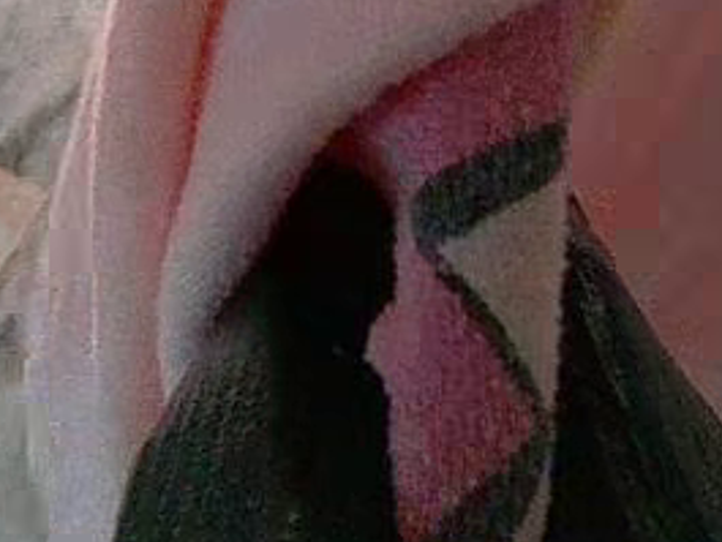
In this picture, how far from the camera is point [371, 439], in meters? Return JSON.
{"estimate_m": 0.063}

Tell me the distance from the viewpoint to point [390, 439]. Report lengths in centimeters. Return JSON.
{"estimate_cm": 6.3}

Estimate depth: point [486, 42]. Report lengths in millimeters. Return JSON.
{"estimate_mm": 60}

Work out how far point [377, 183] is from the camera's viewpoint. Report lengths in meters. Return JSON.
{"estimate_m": 0.068}

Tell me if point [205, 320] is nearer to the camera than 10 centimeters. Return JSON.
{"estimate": true}

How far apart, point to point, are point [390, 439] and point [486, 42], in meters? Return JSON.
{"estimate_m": 0.023}

